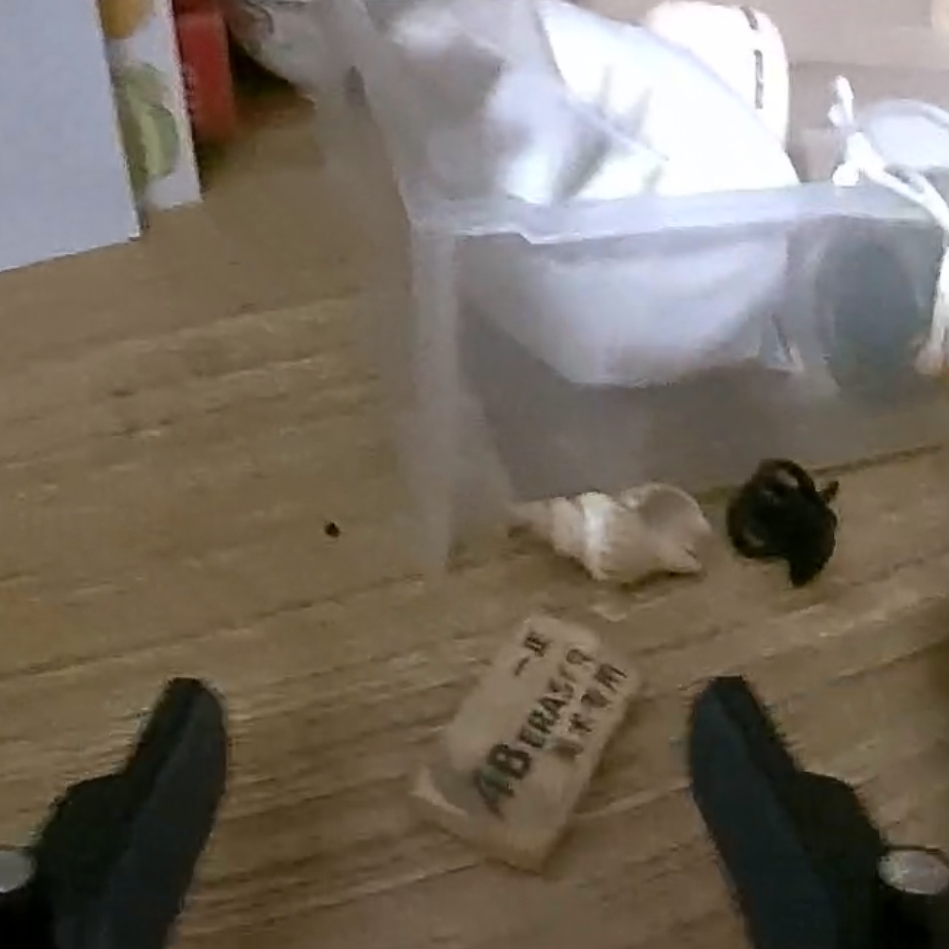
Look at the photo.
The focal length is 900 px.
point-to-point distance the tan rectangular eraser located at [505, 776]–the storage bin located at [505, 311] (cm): 7
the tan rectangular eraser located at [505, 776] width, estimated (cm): 2
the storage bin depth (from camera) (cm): 12
